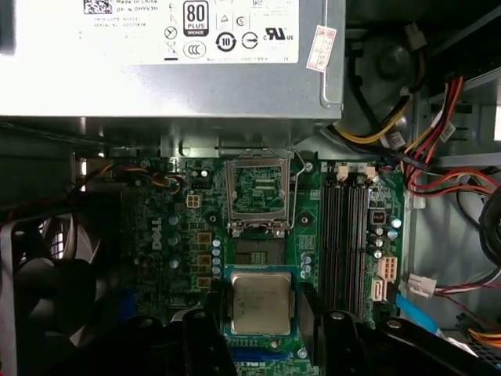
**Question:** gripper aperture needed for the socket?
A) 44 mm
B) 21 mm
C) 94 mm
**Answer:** A)

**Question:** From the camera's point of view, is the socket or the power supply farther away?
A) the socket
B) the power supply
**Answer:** A)

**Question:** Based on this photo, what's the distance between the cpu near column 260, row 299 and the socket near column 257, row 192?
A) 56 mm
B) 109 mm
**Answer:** B)

